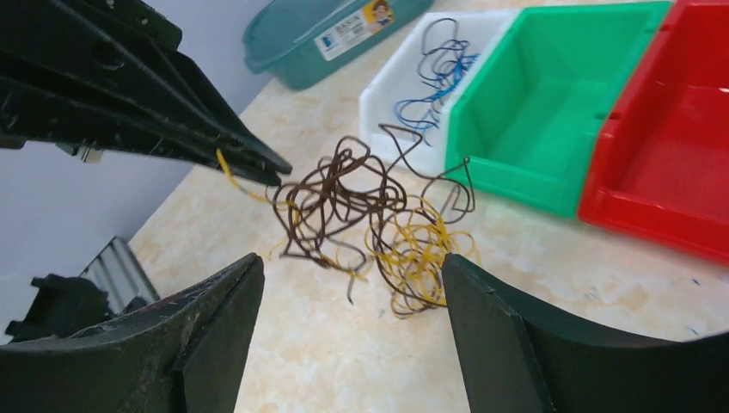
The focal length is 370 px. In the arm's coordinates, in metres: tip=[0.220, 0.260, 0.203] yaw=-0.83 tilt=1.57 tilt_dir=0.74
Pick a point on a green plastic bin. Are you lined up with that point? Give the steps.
Green plastic bin: at (532, 107)
Going straight down, the gripper lands at: (473, 381)
Offset right in the image ≈ 0.116 m
Offset up in the image ≈ 0.252 m
Image right, in the arm's axes = (cos(yaw), sin(yaw)) = (cos(-0.83), sin(-0.83)) = (0.675, -0.738)
Image up, in the arm's axes = (-sin(yaw), cos(yaw)) = (0.738, 0.675)
Move = offset right × image right + offset up × image up = 0.116 × (0.675, -0.738) + 0.252 × (0.738, 0.675) = (0.264, 0.084) m
Goal = tip + move = (0.220, 0.260) + (0.264, 0.084) = (0.484, 0.344) m
Distance to move = √(0.264² + 0.084²) = 0.277 m
Lined up (within 0.02 m)? 0.277 ≥ 0.02, so no
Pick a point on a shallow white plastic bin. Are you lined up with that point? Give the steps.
Shallow white plastic bin: at (395, 85)
Going straight down, the gripper lands at: (473, 381)
Offset right in the image ≈ -0.013 m
Offset up in the image ≈ 0.306 m
Image right, in the arm's axes = (cos(yaw), sin(yaw)) = (cos(-0.83), sin(-0.83)) = (0.675, -0.738)
Image up, in the arm's axes = (-sin(yaw), cos(yaw)) = (0.738, 0.675)
Move = offset right × image right + offset up × image up = -0.013 × (0.675, -0.738) + 0.306 × (0.738, 0.675) = (0.217, 0.216) m
Goal = tip + move = (0.220, 0.260) + (0.217, 0.216) = (0.437, 0.476) m
Distance to move = √(0.217² + 0.216²) = 0.306 m
Lined up (within 0.02 m)? 0.306 ≥ 0.02, so no
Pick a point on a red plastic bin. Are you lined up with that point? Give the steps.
Red plastic bin: at (657, 182)
Going straight down, the gripper lands at: (473, 381)
Offset right in the image ≈ 0.174 m
Offset up in the image ≈ 0.124 m
Image right, in the arm's axes = (cos(yaw), sin(yaw)) = (cos(-0.83), sin(-0.83)) = (0.675, -0.738)
Image up, in the arm's axes = (-sin(yaw), cos(yaw)) = (0.738, 0.675)
Move = offset right × image right + offset up × image up = 0.174 × (0.675, -0.738) + 0.124 × (0.738, 0.675) = (0.209, -0.045) m
Goal = tip + move = (0.220, 0.260) + (0.209, -0.045) = (0.429, 0.215) m
Distance to move = √(0.209² + (-0.045)²) = 0.214 m
Lined up (within 0.02 m)? 0.214 ≥ 0.02, so no
